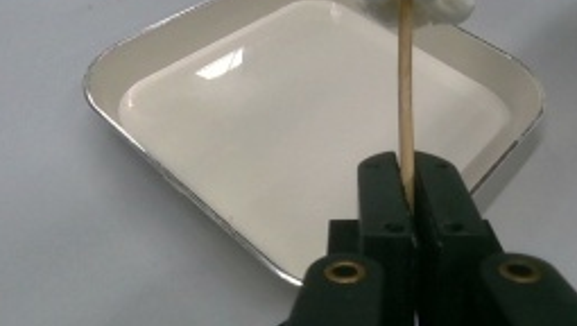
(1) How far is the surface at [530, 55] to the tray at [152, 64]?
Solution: Straight-line distance, the surface at [530, 55] to the tray at [152, 64]: 19.0 centimetres.
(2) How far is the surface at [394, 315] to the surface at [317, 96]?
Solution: Straight-line distance, the surface at [394, 315] to the surface at [317, 96]: 15.3 centimetres.
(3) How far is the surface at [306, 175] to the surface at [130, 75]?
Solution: Straight-line distance, the surface at [306, 175] to the surface at [130, 75]: 8.9 centimetres.
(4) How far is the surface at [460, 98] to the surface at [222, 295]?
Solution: Straight-line distance, the surface at [460, 98] to the surface at [222, 295]: 13.8 centimetres.
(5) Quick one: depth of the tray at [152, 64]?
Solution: The estimated depth of the tray at [152, 64] from the camera is 22.3 centimetres.
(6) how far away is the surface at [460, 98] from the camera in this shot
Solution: The camera depth at the surface at [460, 98] is 22.1 centimetres.
